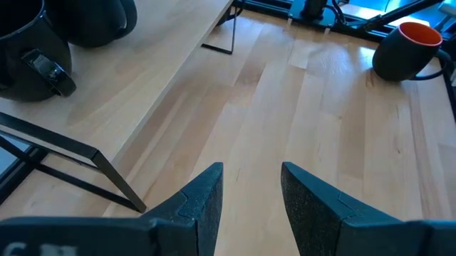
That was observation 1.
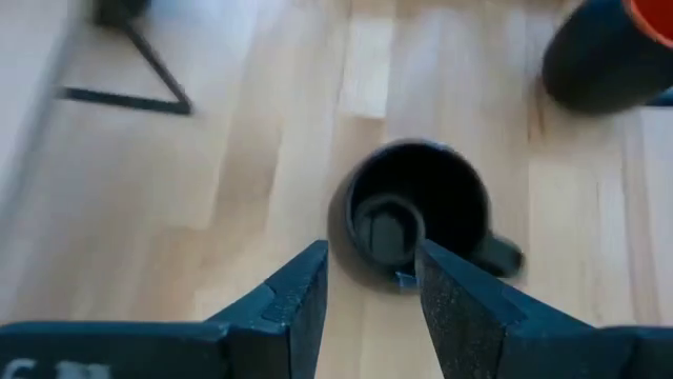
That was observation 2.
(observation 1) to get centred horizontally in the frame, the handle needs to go right.
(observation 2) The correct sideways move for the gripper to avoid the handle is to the left.
